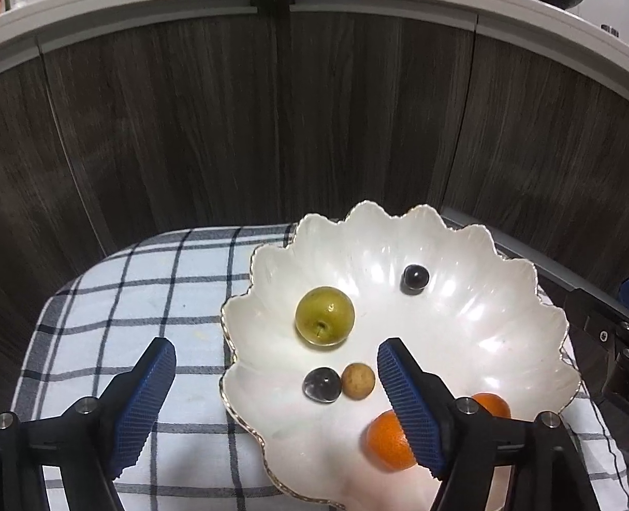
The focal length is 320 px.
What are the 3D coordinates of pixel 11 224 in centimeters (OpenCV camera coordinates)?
(-40.5, -4.4, 28.1)

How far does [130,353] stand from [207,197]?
409mm

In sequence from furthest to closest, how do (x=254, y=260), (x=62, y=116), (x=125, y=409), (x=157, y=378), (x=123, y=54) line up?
(x=123, y=54) → (x=62, y=116) → (x=254, y=260) → (x=157, y=378) → (x=125, y=409)

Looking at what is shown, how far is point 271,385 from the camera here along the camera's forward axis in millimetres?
215

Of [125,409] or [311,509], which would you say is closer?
[125,409]

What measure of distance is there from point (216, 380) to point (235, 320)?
0.066 metres

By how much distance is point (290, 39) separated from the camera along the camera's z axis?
516mm

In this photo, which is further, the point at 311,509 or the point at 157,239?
the point at 157,239

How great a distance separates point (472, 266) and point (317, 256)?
157 mm

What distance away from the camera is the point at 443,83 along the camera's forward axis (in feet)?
1.362

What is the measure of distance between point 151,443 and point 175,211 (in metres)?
0.441

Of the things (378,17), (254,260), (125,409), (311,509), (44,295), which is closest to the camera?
(125,409)

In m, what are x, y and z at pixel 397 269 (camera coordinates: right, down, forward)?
(0.084, 0.014, 0.314)

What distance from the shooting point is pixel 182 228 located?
56.9cm

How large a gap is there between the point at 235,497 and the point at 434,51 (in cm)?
57.8

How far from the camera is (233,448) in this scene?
0.196 meters

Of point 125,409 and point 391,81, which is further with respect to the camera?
point 391,81

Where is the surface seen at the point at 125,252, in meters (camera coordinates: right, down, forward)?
(-0.228, -0.003, 0.338)

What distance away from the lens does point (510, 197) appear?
446 millimetres

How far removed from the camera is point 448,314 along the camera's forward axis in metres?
0.292

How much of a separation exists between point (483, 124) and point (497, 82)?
0.074 m

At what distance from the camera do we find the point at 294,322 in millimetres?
267

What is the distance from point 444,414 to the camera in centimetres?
7.2
